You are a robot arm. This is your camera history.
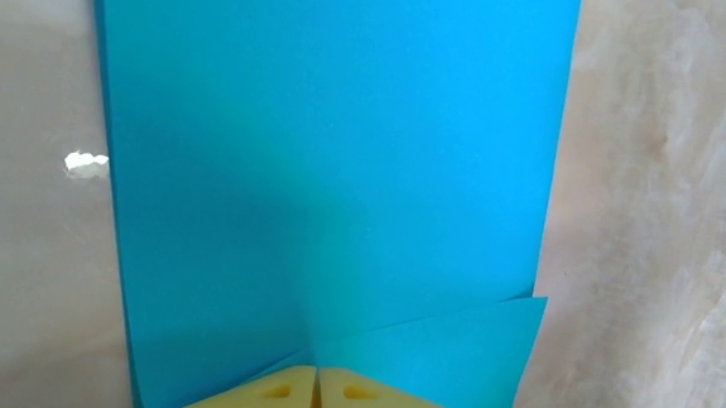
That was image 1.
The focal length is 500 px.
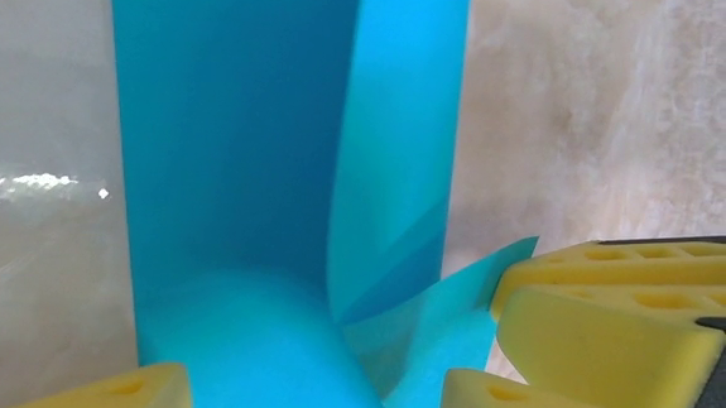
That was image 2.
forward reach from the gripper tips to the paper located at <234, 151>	3 centimeters.
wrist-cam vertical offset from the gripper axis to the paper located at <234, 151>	4 centimeters up.
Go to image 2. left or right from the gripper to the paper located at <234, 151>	Left.
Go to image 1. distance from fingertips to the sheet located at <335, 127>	5 centimeters.
